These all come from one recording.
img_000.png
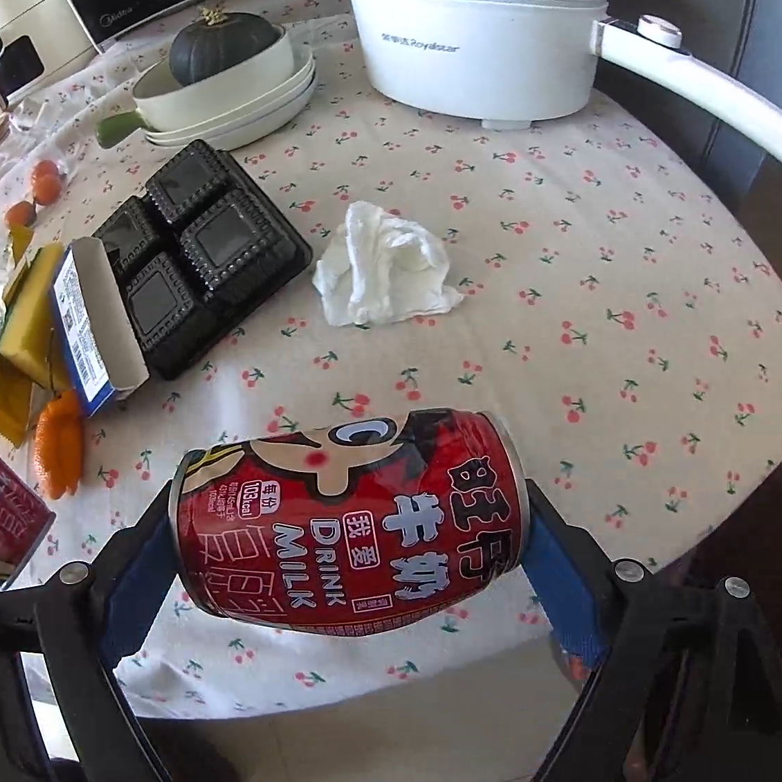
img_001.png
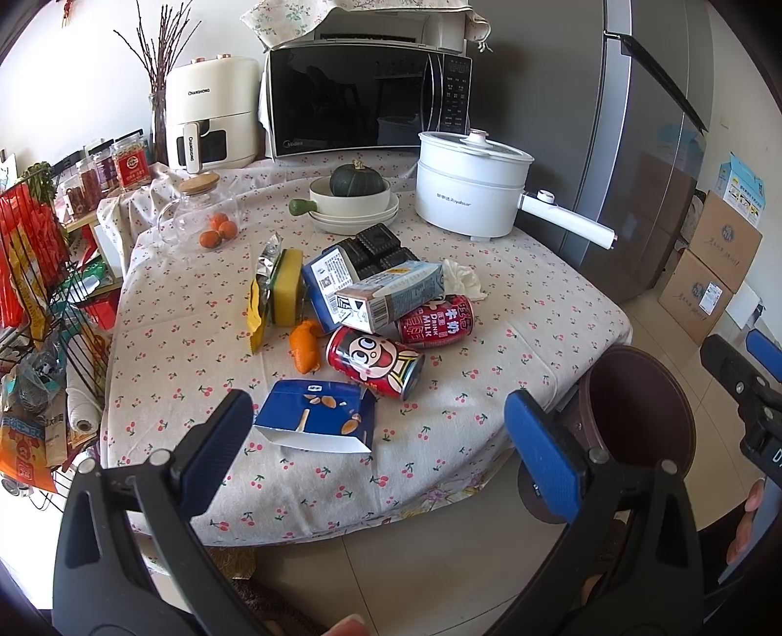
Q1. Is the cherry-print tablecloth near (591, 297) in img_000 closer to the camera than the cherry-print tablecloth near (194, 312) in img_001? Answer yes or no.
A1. Yes

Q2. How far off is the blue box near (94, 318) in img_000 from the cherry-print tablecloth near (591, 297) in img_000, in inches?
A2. Around 10.5 inches

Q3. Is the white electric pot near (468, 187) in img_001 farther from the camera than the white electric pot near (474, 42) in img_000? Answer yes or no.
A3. Yes

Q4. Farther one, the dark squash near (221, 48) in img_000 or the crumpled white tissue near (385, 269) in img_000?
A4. The dark squash

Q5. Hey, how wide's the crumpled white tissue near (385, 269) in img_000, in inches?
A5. Around 2.7 inches

